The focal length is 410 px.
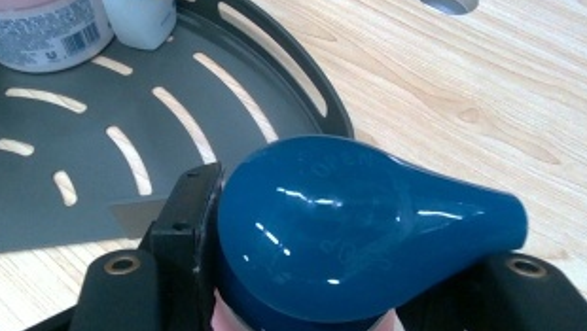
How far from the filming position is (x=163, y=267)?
7.4 centimetres

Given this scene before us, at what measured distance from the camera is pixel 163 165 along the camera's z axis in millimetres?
234

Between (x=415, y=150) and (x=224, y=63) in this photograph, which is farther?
(x=224, y=63)

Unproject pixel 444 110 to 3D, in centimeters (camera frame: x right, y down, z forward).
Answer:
(9.7, -3.6, 27.9)

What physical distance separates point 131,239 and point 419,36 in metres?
0.246

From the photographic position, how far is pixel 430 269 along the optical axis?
73 mm

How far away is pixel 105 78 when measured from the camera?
26.3 cm

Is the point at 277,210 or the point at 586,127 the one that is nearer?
the point at 277,210

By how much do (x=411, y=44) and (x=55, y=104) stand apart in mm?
248

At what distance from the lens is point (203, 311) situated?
3.01 inches

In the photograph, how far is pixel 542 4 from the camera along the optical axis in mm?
350

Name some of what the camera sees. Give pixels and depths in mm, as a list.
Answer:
- teardrop-shaped blue cap (349, 227): 70 mm

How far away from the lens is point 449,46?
0.313m

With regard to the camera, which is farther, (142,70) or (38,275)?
(142,70)

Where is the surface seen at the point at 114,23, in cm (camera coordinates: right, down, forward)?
(-11.5, -9.1, 25.7)

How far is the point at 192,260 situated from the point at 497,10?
35.0cm

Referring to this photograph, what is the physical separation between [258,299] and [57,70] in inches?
9.97

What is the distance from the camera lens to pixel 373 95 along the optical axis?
28.0cm
